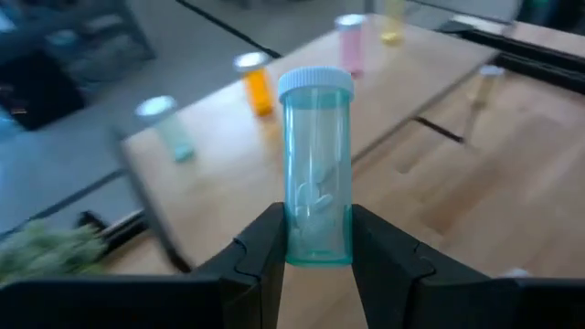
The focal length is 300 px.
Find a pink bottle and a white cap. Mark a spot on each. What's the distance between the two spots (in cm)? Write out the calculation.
Pink bottle: pixel (348, 22), depth ≈ 30.8 cm
White cap: pixel (312, 76), depth ≈ 9.9 cm
Offset in the image plane ≈ 13.1 cm
Depth offset = 30.8 − 9.9 = 20.9 cm
Distance = √(offset in the image plane² + depth offset²) = √(13.1² + 20.9²) = 24.7 cm
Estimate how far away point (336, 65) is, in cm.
36.8
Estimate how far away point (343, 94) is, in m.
0.10
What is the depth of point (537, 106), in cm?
47.6
